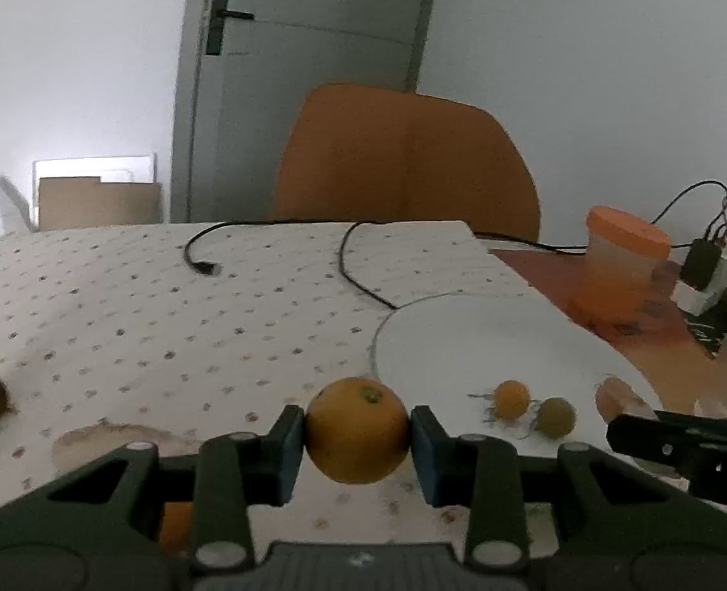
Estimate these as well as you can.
How far away from the viewer does the spot at pixel (534, 363) sit? I need it in inches. Round it. Answer: 13 inches
what is distance of the spot at pixel (495, 580) to the camera
I need it in inches. Round it. Answer: 2 inches
Distance of the spot at pixel (669, 262) from the lens? I need it in inches. Round it. Answer: 28 inches
is the camera less than 1.4 inches away from the spot at pixel (488, 580)
(Y/N) Answer: N
